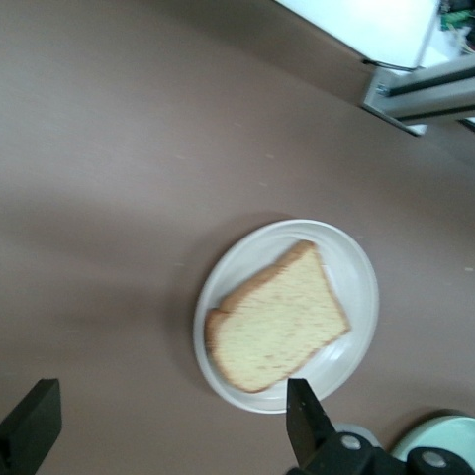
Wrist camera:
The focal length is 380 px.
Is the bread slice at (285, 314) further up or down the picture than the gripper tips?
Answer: The bread slice at (285, 314) is further up in the picture.
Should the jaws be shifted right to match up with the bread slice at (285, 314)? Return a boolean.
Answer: True
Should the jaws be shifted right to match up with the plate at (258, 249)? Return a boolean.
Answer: True
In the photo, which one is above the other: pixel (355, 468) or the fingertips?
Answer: In the photo, the fingertips are above pixel (355, 468).
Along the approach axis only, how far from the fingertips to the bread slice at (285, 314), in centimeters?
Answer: 20.5 centimeters more.
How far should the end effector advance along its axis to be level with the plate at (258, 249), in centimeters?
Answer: 20.8 centimeters in the pointing direction.
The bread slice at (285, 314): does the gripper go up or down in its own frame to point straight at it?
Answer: Shift down.
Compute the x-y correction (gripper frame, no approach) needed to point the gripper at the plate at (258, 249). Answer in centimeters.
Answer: Go 6.7 centimeters to the right and 3.6 centimeters up.
